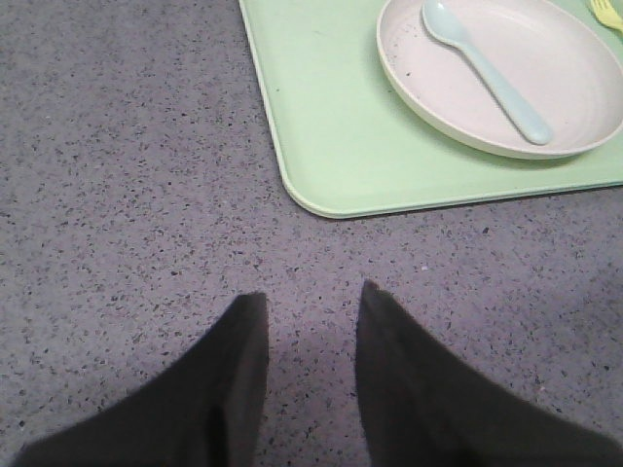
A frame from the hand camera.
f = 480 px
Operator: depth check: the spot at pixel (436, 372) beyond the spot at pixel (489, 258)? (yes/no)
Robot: no
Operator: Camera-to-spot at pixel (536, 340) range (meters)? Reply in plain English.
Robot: Somewhere near 0.271 m.
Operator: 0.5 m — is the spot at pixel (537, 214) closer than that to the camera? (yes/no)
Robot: yes
